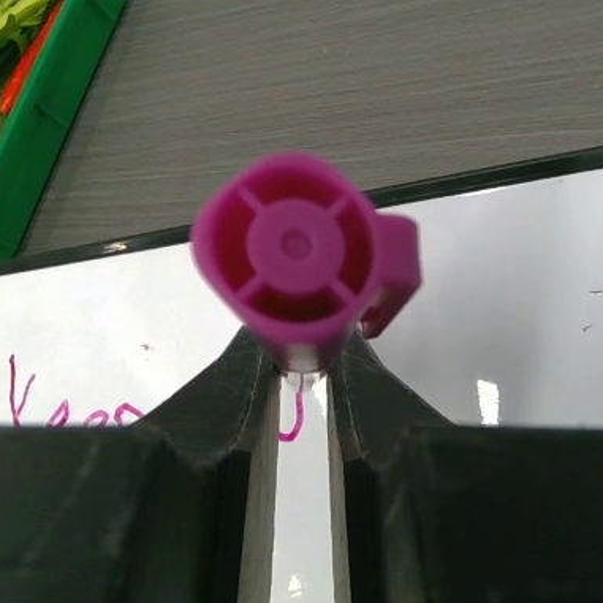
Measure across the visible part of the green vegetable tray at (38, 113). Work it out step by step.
True span ≈ 5.2 cm
Edge pixels: (16, 103), (68, 128)
Apparent span = sqrt((68 - 16)^2 + (128 - 103)^2) = 58 px
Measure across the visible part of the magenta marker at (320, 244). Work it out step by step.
True span ≈ 1.7 cm
Edge pixels: (237, 316), (369, 202)
Apparent span = sqrt((369 - 237)^2 + (316 - 202)^2) = 174 px
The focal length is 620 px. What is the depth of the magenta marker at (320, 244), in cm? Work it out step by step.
Depth = focal length * true span / apparent span = 620 * 1.7 / 174 = 6.1 cm
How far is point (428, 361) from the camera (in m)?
0.182
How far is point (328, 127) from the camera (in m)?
0.446
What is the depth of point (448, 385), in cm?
18.1
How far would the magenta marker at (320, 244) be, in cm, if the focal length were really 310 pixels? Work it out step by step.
Depth = focal length * true span / apparent span = 310 * 1.7 / 174 = 3.0 cm
